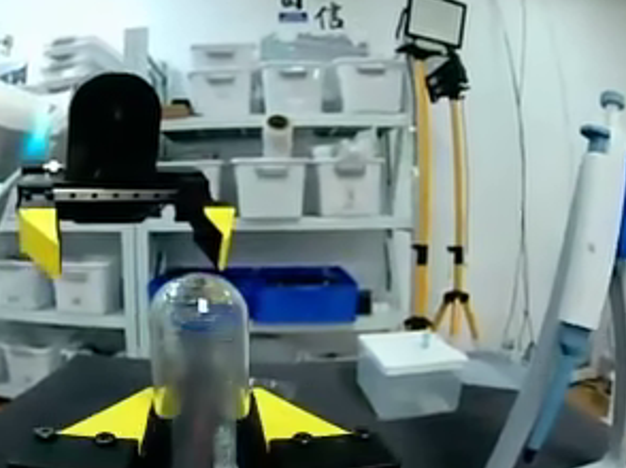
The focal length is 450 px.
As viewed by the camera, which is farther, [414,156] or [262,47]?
[262,47]

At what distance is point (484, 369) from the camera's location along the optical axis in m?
0.549

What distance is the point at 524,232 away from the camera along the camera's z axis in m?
2.401

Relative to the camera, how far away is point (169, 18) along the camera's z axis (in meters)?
2.209

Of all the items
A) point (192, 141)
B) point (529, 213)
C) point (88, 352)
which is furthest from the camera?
point (529, 213)

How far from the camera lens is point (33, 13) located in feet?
6.969

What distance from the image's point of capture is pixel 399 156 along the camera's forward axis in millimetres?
2171

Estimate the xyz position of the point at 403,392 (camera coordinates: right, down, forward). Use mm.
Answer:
(106, 171, 469)

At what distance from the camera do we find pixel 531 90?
2.431 metres

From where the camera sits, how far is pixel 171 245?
228.0 centimetres

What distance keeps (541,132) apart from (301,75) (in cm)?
159.3

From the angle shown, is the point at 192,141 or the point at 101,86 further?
the point at 192,141

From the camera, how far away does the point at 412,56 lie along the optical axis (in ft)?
5.504

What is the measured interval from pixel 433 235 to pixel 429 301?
1.125 feet

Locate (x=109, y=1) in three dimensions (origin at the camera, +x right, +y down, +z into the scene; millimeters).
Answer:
(-1115, -1381, 2170)

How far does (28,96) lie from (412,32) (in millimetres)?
1512

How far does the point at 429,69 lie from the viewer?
198.1cm

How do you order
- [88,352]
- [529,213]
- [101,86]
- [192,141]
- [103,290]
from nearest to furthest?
1. [101,86]
2. [103,290]
3. [88,352]
4. [192,141]
5. [529,213]

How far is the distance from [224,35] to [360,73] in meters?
0.907

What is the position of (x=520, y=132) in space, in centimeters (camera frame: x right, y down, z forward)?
(122.4, -55.9, 235.7)

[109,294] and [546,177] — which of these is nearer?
[109,294]

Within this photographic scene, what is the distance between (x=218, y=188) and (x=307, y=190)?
37.3 cm

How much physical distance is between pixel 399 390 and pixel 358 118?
4.812 feet
